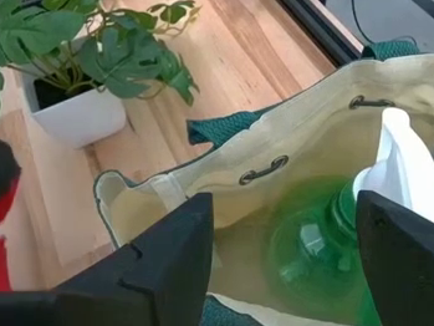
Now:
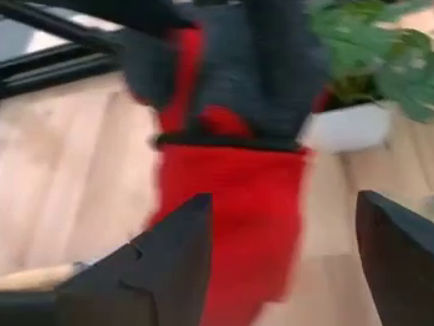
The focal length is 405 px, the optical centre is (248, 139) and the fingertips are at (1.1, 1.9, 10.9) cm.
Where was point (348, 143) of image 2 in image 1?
[92, 133]
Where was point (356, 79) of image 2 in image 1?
[73, 69]
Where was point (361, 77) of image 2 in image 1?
[76, 67]
